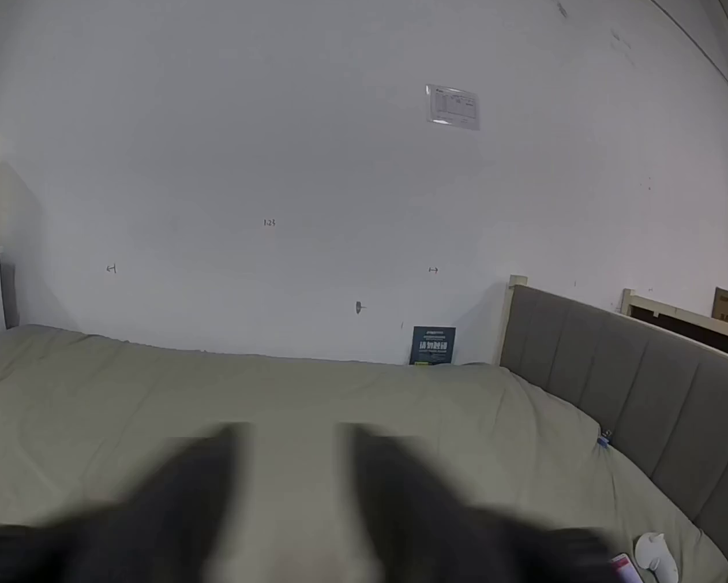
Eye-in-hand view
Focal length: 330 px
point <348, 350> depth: 1.21 m.
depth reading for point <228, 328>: 1.12 m.
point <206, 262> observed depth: 1.07 m.
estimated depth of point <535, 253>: 1.28 m.
